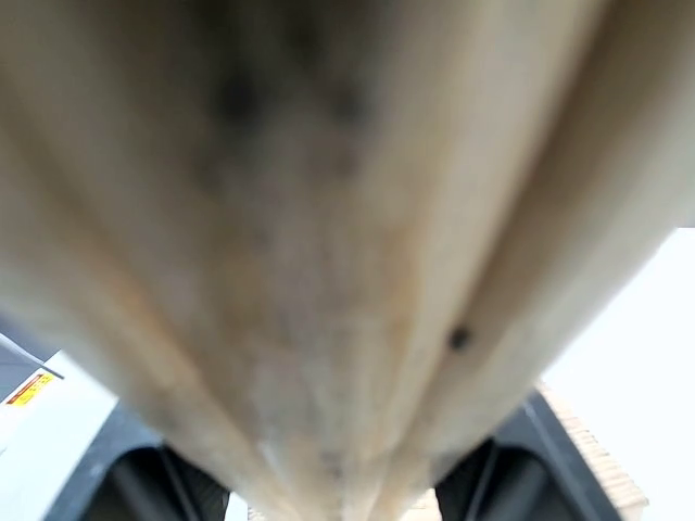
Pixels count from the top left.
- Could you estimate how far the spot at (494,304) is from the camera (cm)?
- approx. 5.0cm
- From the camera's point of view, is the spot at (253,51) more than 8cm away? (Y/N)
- N
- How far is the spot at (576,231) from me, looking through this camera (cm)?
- approx. 4.7cm
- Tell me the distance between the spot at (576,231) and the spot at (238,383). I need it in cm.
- approx. 5.7cm
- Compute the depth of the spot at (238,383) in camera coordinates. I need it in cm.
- approx. 5.6cm
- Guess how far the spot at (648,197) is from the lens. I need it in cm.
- approx. 4.5cm
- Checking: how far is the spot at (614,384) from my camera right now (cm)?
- approx. 28.9cm
